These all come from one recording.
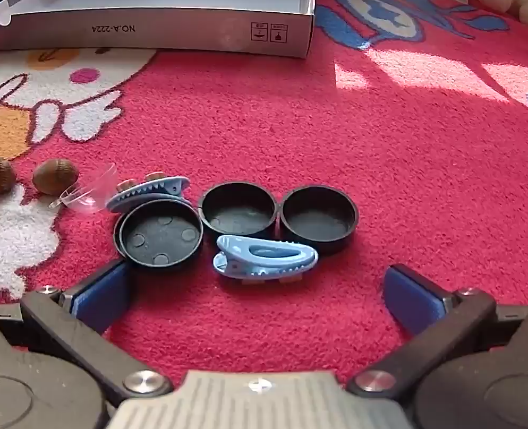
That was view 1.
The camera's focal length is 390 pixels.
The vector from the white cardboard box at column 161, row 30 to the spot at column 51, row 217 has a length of 17.1 cm.
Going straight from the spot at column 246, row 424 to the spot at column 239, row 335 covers 8.7 cm.
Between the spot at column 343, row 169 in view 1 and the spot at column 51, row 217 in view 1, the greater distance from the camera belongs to the spot at column 343, row 169 in view 1.
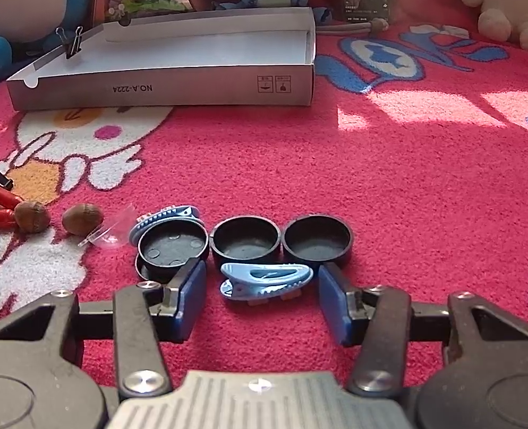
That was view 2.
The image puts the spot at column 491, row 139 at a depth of 25.5 cm.
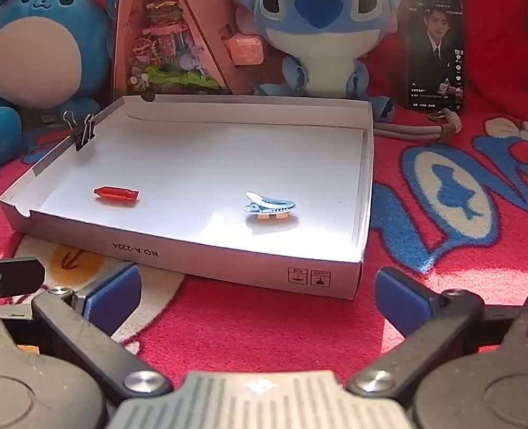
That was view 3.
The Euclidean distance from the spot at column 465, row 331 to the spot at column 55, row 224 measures 29.0 cm.
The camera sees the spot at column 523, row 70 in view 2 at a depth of 35.4 cm.
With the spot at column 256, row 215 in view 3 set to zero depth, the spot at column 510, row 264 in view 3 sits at -6.6 cm.
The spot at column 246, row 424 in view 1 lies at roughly 5.2 cm from the camera.
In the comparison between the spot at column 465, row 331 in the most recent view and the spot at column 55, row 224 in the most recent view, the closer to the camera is the spot at column 465, row 331 in the most recent view.
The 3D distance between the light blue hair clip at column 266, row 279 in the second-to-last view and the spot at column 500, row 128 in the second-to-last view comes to 22.8 cm.
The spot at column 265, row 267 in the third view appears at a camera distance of 24.2 cm.
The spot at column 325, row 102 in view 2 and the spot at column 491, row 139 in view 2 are 13.8 cm apart.
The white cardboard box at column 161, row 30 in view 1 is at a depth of 26.4 cm.
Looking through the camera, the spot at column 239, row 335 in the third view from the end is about 13.8 cm away.
